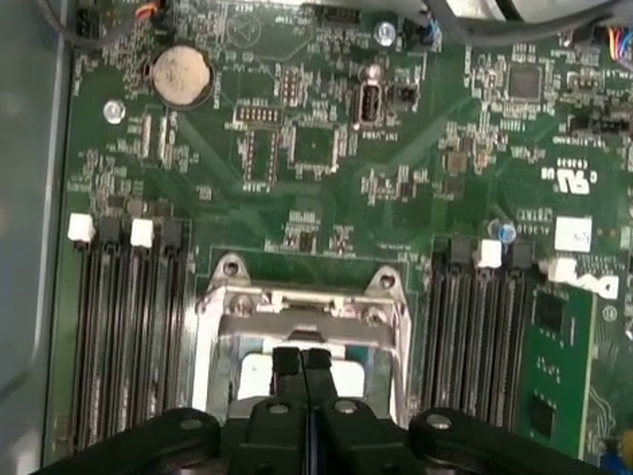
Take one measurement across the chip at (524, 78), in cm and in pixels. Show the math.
Actual span ≈ 1.3 cm
Opposite edges: (523, 100), (525, 65)
Span in pixels = √((525 − 523)² + (100 − 65)²) = 35 px
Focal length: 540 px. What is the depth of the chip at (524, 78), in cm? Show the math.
Distance = focal length × actual span / span in pixels = 540 × 1.3 / 35 = 20.1 cm
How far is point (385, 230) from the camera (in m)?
0.191
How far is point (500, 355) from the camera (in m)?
0.188
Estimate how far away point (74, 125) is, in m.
0.191
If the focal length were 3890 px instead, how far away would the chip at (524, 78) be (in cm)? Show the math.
Distance = focal length × actual span / span in pixels = 3890 × 1.3 / 35 = 144.5 cm
